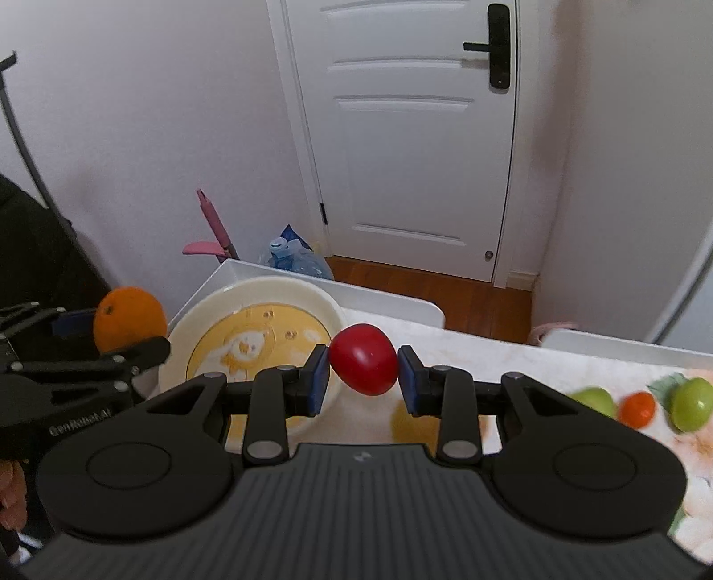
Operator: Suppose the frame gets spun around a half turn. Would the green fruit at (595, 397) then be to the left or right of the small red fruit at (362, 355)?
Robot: left
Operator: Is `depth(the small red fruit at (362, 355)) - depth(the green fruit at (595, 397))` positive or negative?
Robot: negative
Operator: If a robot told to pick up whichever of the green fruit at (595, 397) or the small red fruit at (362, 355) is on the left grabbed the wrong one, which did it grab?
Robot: the green fruit
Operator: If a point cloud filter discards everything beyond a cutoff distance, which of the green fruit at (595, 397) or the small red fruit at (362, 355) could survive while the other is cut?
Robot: the small red fruit
